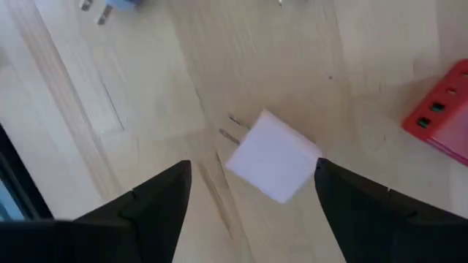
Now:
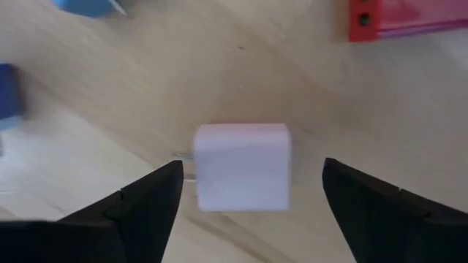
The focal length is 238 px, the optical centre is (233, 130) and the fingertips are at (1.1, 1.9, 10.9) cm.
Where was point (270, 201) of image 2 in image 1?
[278, 192]
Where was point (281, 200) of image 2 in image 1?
[285, 195]
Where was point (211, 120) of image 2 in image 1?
[273, 111]
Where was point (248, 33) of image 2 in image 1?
[343, 73]
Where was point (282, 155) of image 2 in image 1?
[305, 167]
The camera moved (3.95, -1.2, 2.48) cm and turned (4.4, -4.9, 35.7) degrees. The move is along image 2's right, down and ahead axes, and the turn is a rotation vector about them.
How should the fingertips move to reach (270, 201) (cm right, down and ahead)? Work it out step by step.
In image 1: (278, 192)
Lens distortion: small
With the camera's turn undone = (278, 192) rotated by (-4.4, 4.9, -35.7) degrees = (334, 166)
Disparity in x = 334 - 270 = 64 px
Pixels from centre = 334 - 233 = 101 px
Depth = (focal length * move right - pixels from centre * move ahead) / disparity = (238 * 3.95 - 101 * 2.48) / 64 = (940.1 - 250.48) / 64 = 689.62 / 64 = 10.8 cm
Right of the camera = (x - centre x) * depth / focal length = (270 - 233) * 10.8 / 238 = 1.7 cm
Down from the camera = (y - centre y) * depth / focal length = (201 - 130) * 10.8 / 238 = 3.2 cm
Offset = (right, down, depth) - fingertips = (1.7, 3.2, 10.8) - (1.1, 1.9, 10.9) = (0.6, 1.3, -0.1) cm
Between the fingers? maybe
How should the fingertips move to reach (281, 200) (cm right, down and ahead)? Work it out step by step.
In image 1: (285, 195)
Lens distortion: small
With the camera's turn undone = (285, 195) rotated by (-4.4, 4.9, -35.7) degrees = (342, 165)
Disparity in x = 342 - 281 = 61 px
Pixels from centre = 342 - 233 = 109 px
Depth = (focal length * move right - pixels from centre * move ahead) / disparity = (238 * 3.95 - 109 * 2.48) / 61 = (940.1 - 270.32) / 61 = 669.78 / 61 = 11.0 cm
Right of the camera = (x - centre x) * depth / focal length = (281 - 233) * 11.0 / 238 = 2.2 cm
Down from the camera = (y - centre y) * depth / focal length = (200 - 130) * 11.0 / 238 = 3.2 cm
Offset = (right, down, depth) - fingertips = (2.2, 3.2, 11.0) - (1.1, 1.9, 10.9) = (1.1, 1.3, 0.1) cm
Between the fingers? maybe
